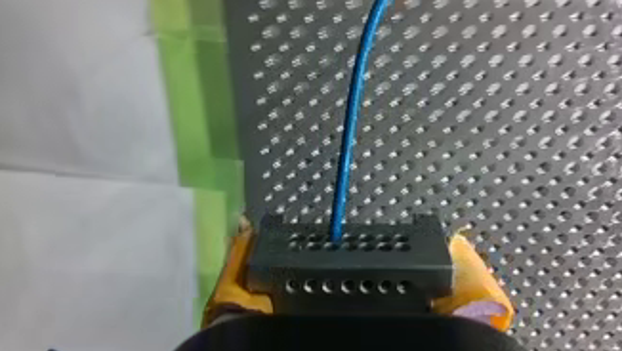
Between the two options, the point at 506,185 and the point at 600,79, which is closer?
the point at 600,79

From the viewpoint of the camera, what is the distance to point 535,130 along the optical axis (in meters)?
0.418

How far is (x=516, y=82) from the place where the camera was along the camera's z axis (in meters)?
0.403

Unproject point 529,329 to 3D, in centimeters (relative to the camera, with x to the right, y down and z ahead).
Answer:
(18.6, 13.1, 48.1)

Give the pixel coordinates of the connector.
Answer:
(352,254)

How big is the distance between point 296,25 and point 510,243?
0.779 ft

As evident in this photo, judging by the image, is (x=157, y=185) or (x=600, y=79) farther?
(x=157, y=185)

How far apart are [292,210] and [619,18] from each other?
273mm

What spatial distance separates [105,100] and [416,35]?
0.784 ft

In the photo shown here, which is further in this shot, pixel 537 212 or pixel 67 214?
pixel 67 214

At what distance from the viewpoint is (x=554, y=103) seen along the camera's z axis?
1.331ft

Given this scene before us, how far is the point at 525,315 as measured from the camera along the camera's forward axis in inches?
18.76

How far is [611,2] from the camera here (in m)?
0.375

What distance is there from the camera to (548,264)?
17.93 inches

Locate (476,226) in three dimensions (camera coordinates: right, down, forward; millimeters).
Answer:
(131, 40, 451)

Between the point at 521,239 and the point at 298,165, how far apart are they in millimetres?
187

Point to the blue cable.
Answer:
[359, 92]

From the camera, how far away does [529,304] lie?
0.474 metres

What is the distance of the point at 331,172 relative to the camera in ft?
1.470
